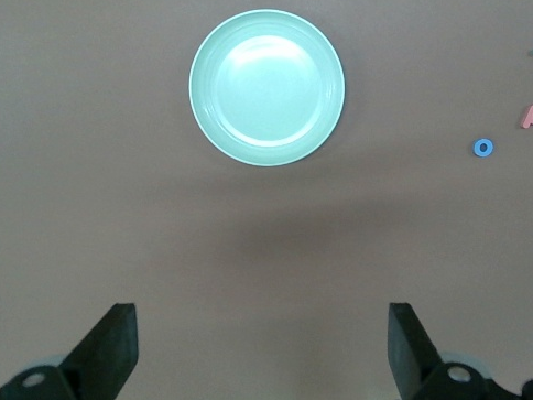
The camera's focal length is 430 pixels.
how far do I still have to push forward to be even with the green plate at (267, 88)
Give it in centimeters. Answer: 41
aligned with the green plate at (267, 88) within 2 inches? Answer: No
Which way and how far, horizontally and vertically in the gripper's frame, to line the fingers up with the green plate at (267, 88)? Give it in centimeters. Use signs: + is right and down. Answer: -2, -11
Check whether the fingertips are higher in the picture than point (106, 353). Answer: Yes
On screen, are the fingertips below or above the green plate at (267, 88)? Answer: Below
